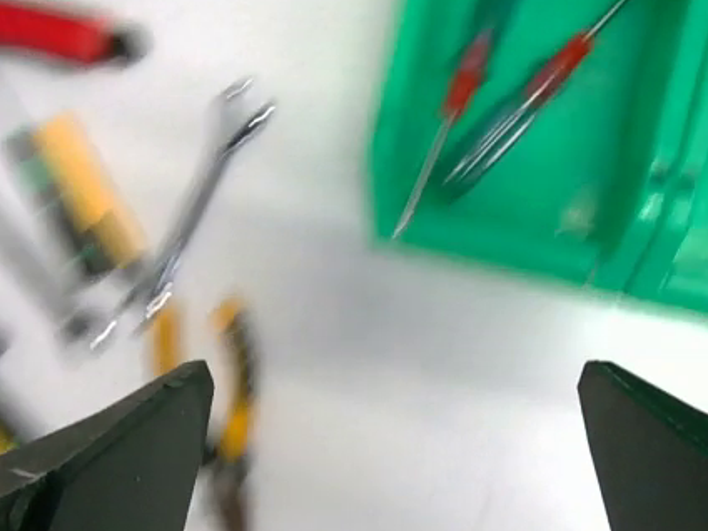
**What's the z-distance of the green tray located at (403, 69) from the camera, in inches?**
10.4 inches

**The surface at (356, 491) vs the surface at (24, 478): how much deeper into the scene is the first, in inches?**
10.9 inches

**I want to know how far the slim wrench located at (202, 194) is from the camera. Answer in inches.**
14.6 inches

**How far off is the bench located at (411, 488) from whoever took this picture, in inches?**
14.0 inches

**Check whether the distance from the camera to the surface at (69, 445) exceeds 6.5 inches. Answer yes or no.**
no

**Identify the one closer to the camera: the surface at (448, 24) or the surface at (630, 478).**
the surface at (630, 478)

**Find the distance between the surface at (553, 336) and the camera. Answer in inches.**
13.0 inches

